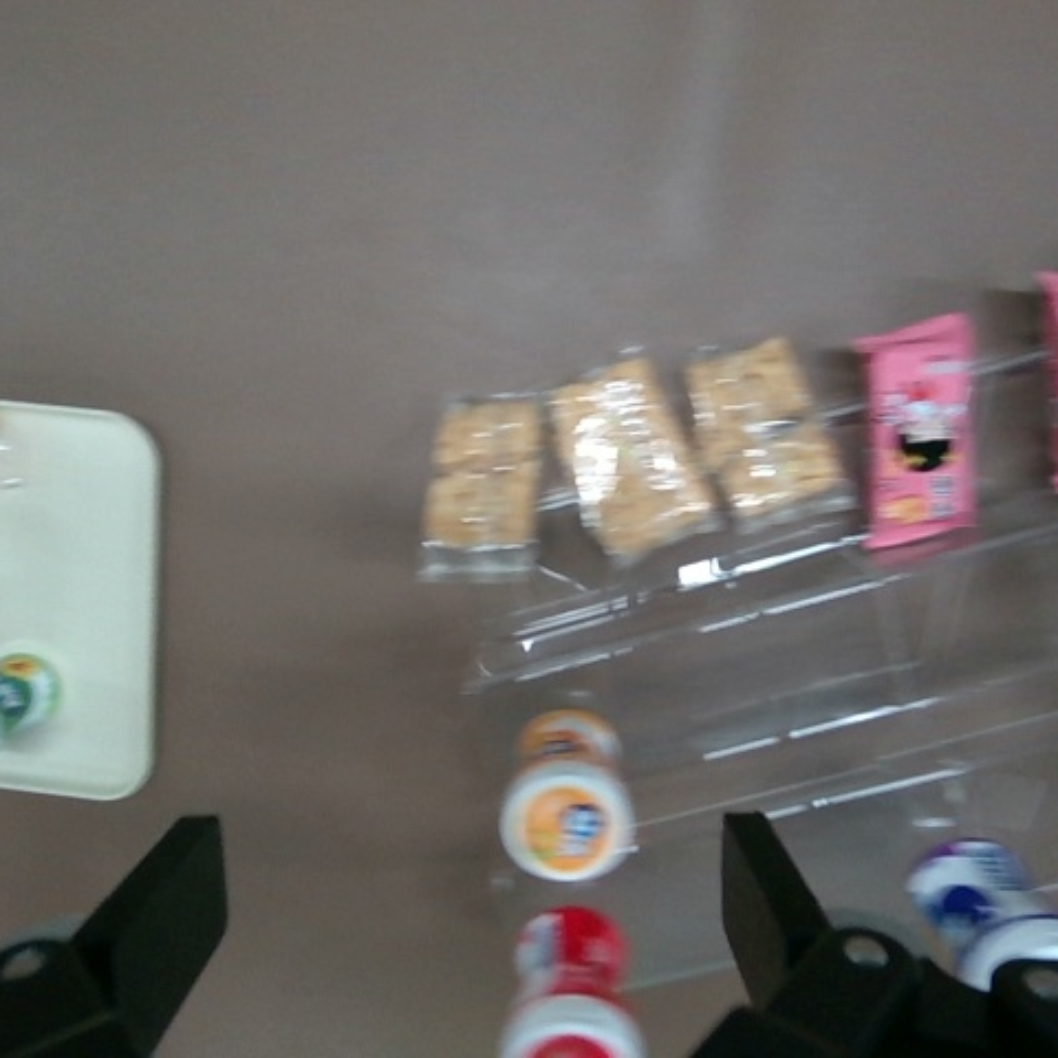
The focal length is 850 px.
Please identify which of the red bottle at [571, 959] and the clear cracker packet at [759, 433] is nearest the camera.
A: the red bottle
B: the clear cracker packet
A
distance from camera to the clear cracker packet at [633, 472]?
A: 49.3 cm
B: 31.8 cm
A
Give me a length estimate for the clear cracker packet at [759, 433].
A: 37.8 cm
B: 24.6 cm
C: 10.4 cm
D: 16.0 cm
C
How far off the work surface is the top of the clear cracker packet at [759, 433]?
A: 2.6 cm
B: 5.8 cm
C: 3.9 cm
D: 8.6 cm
B
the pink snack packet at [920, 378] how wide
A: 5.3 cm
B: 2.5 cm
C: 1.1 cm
A
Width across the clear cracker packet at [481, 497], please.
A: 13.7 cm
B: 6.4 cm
B
